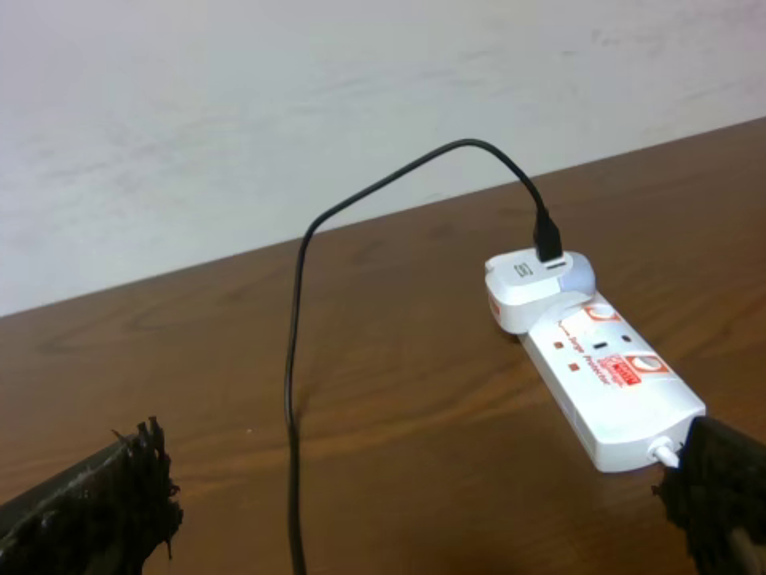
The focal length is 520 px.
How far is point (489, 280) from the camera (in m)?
0.355
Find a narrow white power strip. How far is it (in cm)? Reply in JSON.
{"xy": [629, 404], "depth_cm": 27.6}
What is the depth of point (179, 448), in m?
0.362
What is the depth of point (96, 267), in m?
0.612
